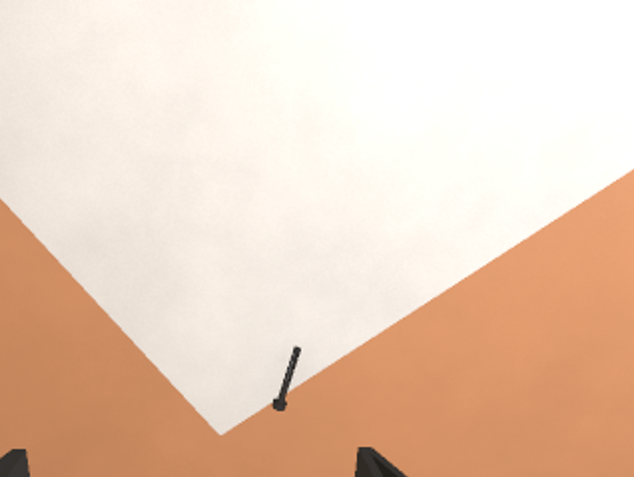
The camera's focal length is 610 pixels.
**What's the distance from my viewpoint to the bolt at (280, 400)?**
In camera coordinates, the bolt at (280, 400) has a depth of 23.6 centimeters.

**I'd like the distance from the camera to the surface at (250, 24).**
In camera coordinates, the surface at (250, 24) has a depth of 20.2 centimeters.

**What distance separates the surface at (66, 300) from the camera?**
The distance between the lens and the surface at (66, 300) is 22.0 centimeters.

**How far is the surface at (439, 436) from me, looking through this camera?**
The surface at (439, 436) is at a depth of 25.8 centimeters.

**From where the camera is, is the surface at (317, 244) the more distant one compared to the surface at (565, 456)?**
nope

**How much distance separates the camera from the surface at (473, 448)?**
Measured from the camera, the surface at (473, 448) is 26.1 centimeters away.

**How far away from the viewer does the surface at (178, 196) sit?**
The camera is separated from the surface at (178, 196) by 21.3 centimeters.

